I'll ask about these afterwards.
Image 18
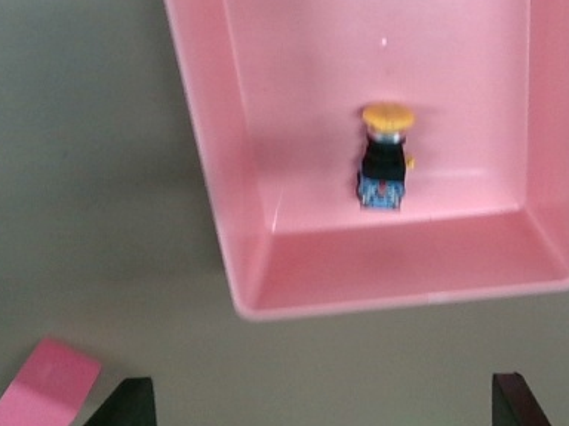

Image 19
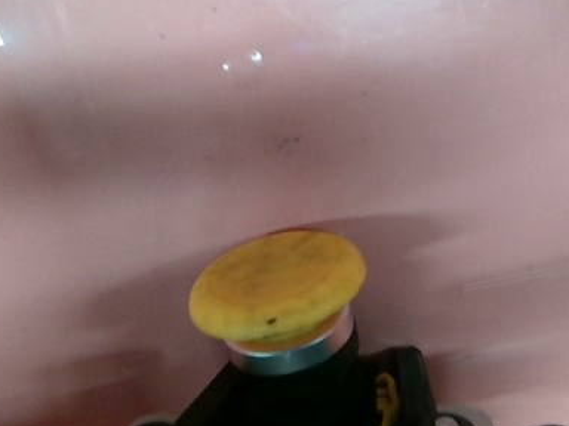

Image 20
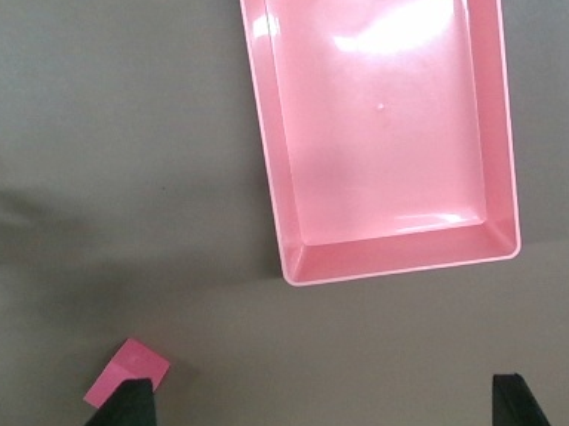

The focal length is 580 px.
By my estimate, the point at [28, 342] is 75.3 cm from the camera.
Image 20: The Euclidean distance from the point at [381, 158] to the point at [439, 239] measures 11.2 cm.
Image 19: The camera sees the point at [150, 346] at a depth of 16.2 cm.
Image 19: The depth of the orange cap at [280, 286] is 12.8 cm.
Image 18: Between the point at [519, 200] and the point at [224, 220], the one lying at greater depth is the point at [519, 200].
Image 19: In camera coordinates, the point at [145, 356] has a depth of 16.3 cm.
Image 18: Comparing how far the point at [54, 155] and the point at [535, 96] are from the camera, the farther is the point at [54, 155].
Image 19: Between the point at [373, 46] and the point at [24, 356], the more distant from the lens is the point at [24, 356].
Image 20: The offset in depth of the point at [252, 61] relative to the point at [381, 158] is -10.1 cm.
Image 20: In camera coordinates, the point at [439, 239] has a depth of 63.4 cm.
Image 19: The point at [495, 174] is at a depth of 13.9 cm.
